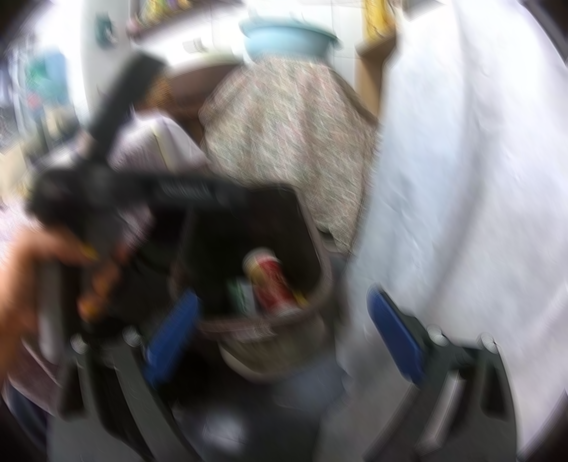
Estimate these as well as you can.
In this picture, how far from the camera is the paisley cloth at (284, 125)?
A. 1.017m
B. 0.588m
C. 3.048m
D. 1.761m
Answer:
B. 0.588m
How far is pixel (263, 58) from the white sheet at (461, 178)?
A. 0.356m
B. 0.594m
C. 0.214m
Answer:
B. 0.594m
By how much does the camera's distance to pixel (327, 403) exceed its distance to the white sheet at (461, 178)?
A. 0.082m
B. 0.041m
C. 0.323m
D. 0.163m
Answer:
C. 0.323m
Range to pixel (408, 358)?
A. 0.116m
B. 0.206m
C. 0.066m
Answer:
C. 0.066m
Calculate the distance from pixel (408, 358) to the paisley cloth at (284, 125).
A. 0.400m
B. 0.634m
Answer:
B. 0.634m
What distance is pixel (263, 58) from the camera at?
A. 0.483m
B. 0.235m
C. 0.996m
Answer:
A. 0.483m
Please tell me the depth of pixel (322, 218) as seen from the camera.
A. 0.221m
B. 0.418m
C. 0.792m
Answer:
C. 0.792m
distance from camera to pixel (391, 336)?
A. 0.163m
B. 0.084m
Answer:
B. 0.084m
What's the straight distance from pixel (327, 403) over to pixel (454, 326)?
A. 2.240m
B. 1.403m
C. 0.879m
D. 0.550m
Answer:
D. 0.550m
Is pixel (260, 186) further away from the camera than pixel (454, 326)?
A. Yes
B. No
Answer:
A. Yes
